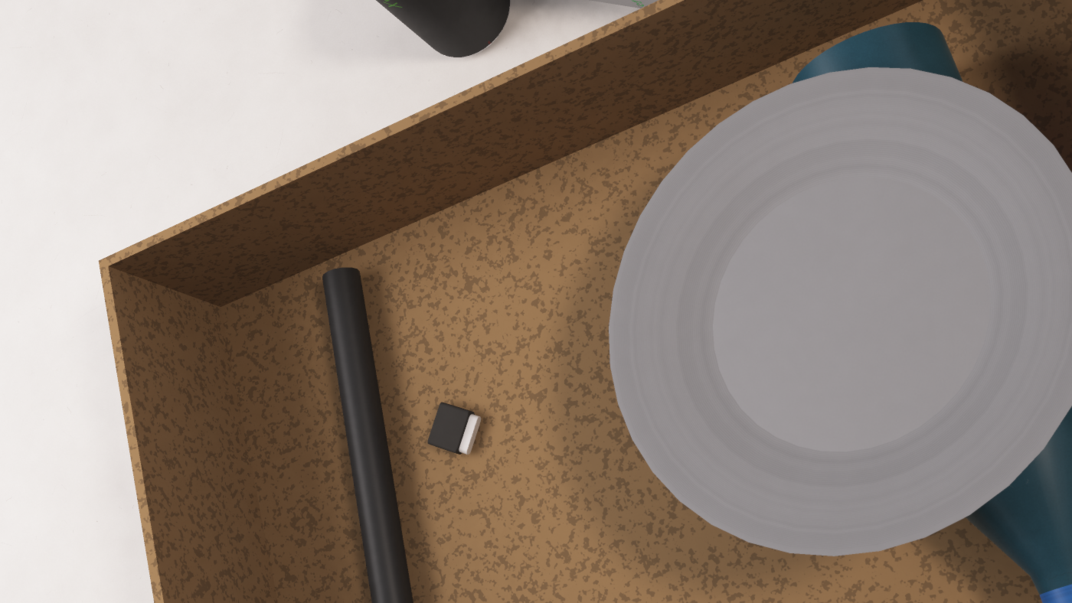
Query: How far from the camera would you say the plug at pixel (454, 428) is? In cm, please.
Result: 85.0 centimetres
Query: How far from the camera would you say the spot at pixel (1065, 172) is? In cm, please.
Result: 62.7 centimetres
Query: How far from the camera would you say the plate at pixel (849, 311) is? In cm, please.
Result: 68.2 centimetres
Query: How far from the camera would you say the spot at pixel (18, 347) is? In cm, please.
Result: 102.3 centimetres
